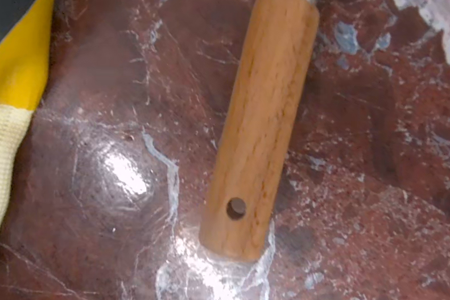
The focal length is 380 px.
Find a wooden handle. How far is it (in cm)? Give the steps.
Location: (259, 126)
Endpoints: (227, 113), (292, 129)
Size in pixels = √((292 - 227)² + (129 - 113)²) = 67 px
True size ≈ 2.1 cm
Distance from the camera = focal length × true size / size in pixels = 380 × 2.1 / 67 = 11.9 cm
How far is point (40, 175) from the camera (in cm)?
16.3
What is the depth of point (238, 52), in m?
0.142
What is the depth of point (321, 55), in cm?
14.0
